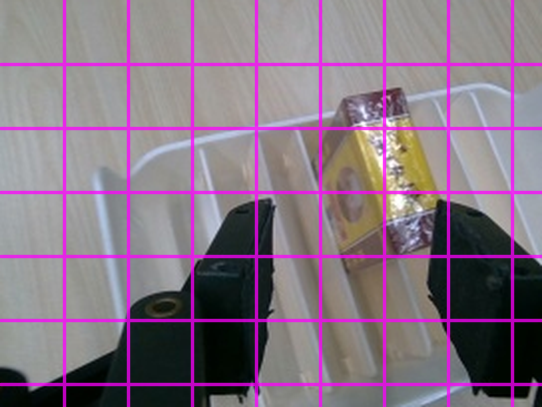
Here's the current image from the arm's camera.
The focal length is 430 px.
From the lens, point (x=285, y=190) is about 27 centimetres away.
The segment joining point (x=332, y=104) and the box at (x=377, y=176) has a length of 16 centimetres.
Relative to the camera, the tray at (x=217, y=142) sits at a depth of 23 centimetres.
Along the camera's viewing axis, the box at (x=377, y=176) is 15 centimetres out.
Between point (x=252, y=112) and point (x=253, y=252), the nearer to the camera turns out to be point (x=253, y=252).
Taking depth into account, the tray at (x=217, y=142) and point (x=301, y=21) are 14 centimetres apart.
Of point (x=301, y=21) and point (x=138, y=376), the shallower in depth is point (x=138, y=376).
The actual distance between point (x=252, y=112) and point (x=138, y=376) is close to 25 centimetres.
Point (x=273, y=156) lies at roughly 26 centimetres from the camera.
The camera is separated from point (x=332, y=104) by 29 centimetres.
